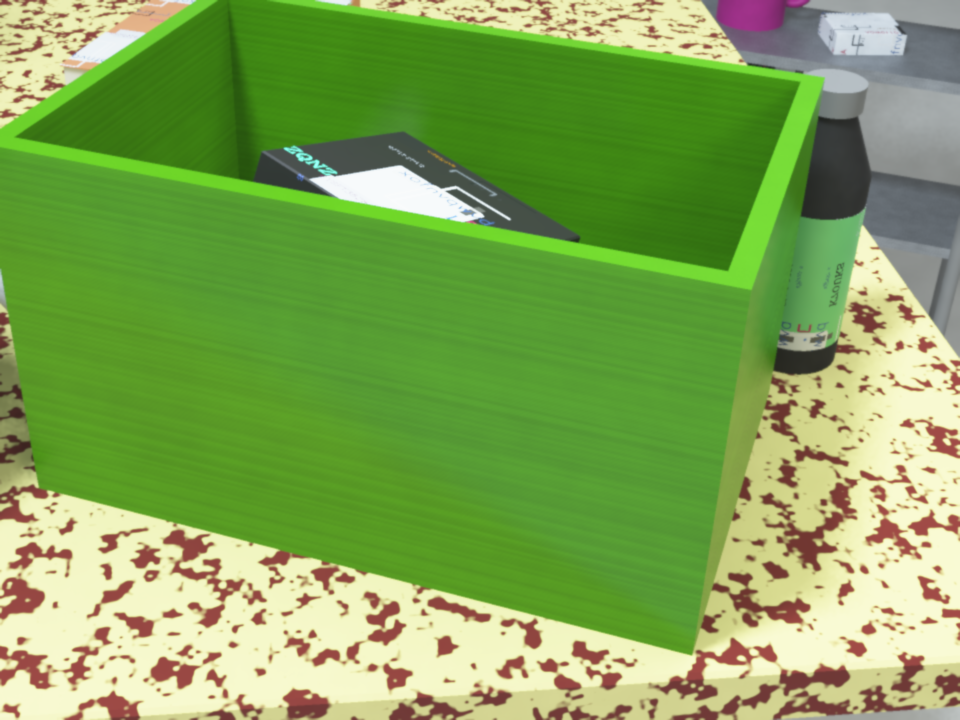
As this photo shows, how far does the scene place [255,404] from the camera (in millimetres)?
572

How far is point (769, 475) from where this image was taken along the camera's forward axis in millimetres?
668

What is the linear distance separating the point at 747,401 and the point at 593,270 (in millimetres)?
119

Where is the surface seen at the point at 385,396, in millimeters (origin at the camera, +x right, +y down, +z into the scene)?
(-37, 14, 548)

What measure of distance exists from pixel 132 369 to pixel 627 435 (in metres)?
0.208

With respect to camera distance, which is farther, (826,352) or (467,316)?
(826,352)

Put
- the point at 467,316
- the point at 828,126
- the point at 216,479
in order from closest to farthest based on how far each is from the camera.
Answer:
the point at 467,316 → the point at 216,479 → the point at 828,126

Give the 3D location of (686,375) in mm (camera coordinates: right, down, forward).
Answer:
(73, 5, 499)

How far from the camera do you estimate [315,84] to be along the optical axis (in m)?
0.708

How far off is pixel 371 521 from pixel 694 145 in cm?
23.3

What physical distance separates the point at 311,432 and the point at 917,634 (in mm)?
261

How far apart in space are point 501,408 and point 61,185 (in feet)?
0.622

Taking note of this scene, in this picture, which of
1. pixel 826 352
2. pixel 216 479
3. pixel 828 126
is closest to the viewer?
pixel 216 479

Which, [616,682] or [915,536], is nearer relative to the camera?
[616,682]

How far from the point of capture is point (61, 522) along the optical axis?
0.622 m

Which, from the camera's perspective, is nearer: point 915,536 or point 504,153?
point 915,536

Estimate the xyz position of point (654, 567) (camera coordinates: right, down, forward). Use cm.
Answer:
(6.8, 8.0, 55.0)

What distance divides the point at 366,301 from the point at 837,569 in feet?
0.795

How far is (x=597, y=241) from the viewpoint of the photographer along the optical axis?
2.306 ft

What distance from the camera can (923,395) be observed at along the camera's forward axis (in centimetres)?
72.8

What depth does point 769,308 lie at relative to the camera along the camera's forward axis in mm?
588

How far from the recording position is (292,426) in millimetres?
572

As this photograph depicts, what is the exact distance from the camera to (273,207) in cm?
51.9
